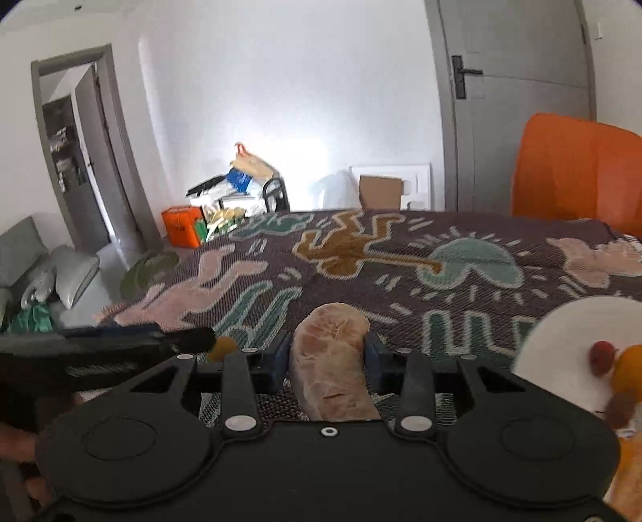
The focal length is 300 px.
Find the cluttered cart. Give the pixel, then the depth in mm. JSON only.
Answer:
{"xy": [237, 189], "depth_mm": 1773}

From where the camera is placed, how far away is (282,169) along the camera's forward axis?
72.75 inches

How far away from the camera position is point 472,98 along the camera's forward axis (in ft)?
3.96

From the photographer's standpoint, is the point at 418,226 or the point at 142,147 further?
the point at 142,147

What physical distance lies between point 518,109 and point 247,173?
1.60 m

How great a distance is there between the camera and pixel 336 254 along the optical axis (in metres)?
0.36

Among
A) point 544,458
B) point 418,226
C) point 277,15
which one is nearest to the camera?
point 544,458

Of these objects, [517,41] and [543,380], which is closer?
[543,380]

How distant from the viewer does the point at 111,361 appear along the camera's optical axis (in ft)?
0.33

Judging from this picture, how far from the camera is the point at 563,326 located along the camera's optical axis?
0.16 meters

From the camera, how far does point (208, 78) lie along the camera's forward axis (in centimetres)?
167.6

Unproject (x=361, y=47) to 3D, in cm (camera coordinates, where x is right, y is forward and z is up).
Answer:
(16.9, 127.7, 115.1)

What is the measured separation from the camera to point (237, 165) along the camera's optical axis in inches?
70.58

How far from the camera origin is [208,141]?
6.432ft

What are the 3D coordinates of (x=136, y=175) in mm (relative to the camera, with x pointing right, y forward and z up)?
(-1704, 2160, 791)

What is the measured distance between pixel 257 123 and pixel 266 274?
5.660 ft

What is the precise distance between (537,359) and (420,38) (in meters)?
1.59

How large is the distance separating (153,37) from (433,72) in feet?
7.20
